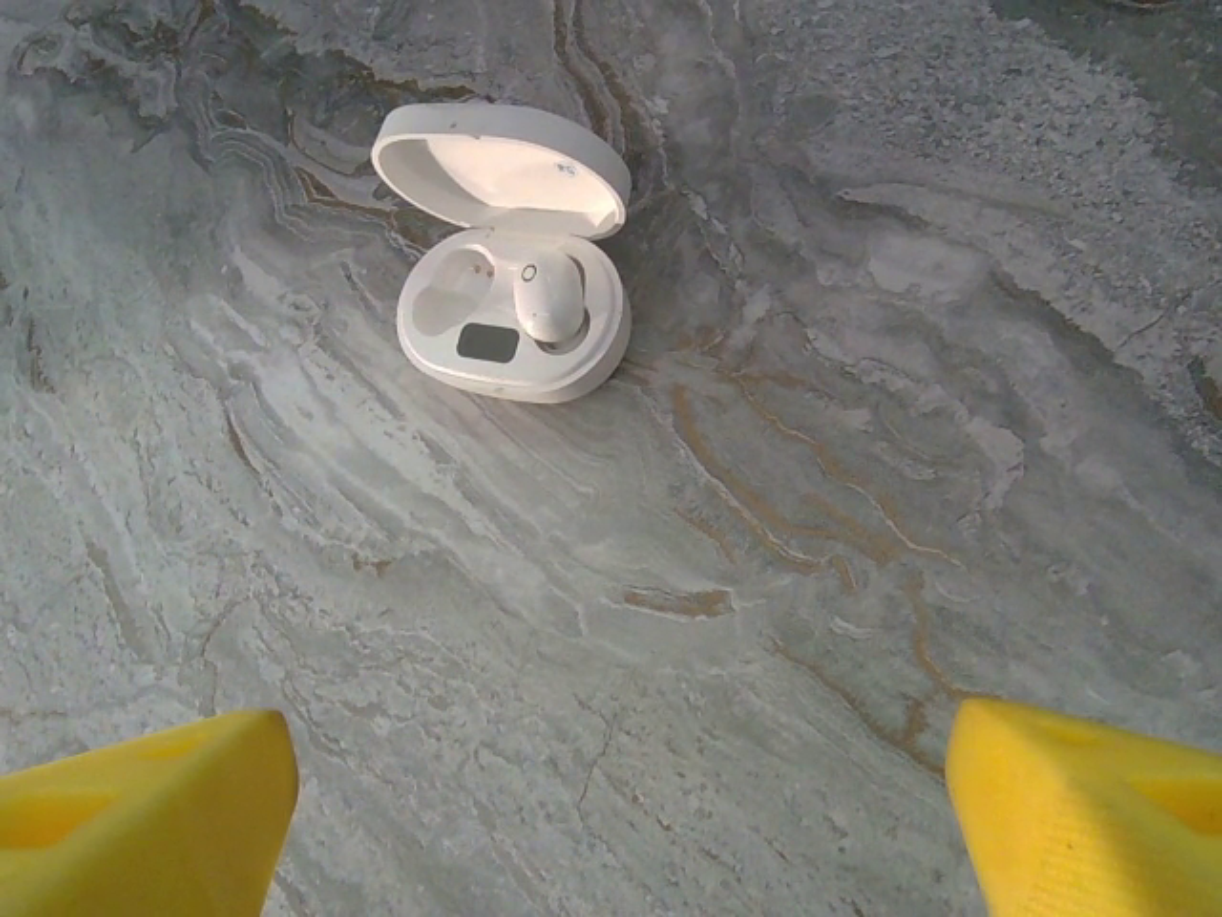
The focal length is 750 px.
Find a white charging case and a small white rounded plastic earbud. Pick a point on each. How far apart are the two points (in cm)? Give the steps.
White charging case: at (516, 172), depth ≈ 16.3 cm
Small white rounded plastic earbud: at (548, 297), depth ≈ 16.5 cm
Difference in the image plane ≈ 2.8 cm
Depth difference = 16.5 - 16.3 = 0.2 cm
Total distance = sqrt(difference in the image plane^2 + depth difference^2) = sqrt(2.8^2 + 0.2^2) = 2.8 cm
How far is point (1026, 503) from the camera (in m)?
0.149
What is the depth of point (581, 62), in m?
0.210
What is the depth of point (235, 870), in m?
0.081
